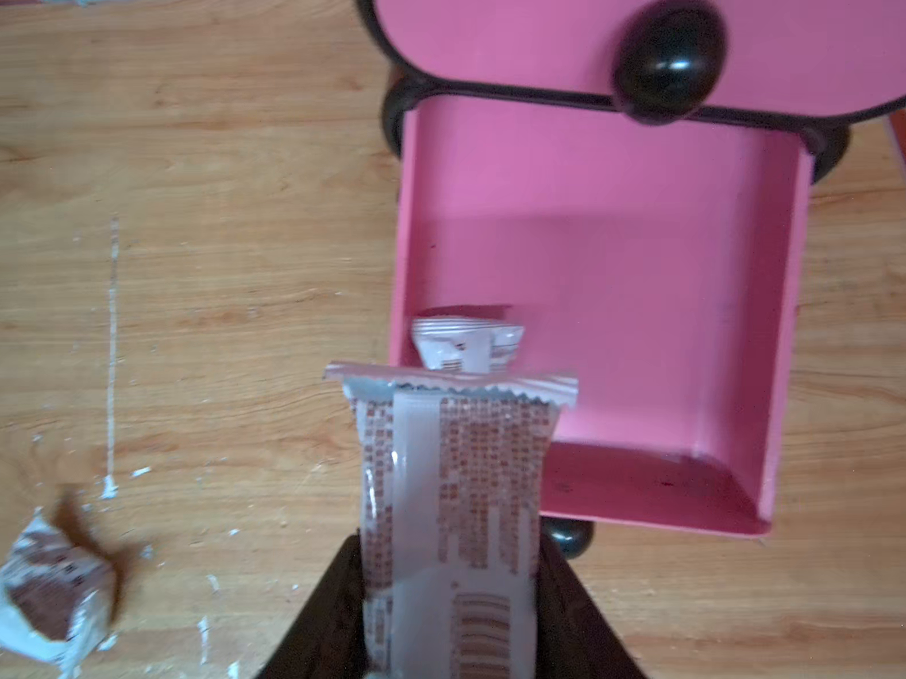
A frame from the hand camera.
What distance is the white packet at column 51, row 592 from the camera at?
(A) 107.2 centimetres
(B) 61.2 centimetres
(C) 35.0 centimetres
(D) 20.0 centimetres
D
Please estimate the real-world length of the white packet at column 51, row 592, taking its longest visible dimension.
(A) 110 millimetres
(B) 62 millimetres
B
